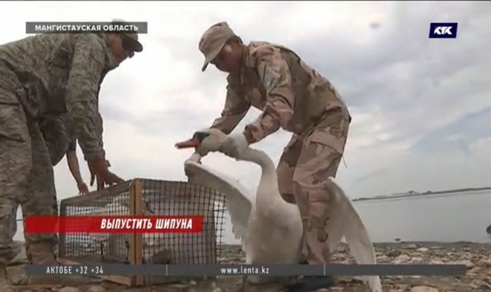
Could you tell me how long the camouflage sleeve located at x=85, y=94 is in the real world (m)? Tell me briefly.
Judging from the image, the camouflage sleeve located at x=85, y=94 is about 0.62 meters long.
How wide is the military boot located at x=41, y=254 from the gripper's point of view (m)? Tell me briefly.
The real-world width of the military boot located at x=41, y=254 is close to 0.12 meters.
how long the desert camouflage cap located at x=214, y=41 is (m)? Tell me briefly.
End to end, the desert camouflage cap located at x=214, y=41 spans about 0.26 meters.
What is the distance between the camera and the camouflage sleeve located at x=85, y=94 (m)? Tell me briefly.
Along the camera's viewing axis, the camouflage sleeve located at x=85, y=94 is 3.93 meters out.
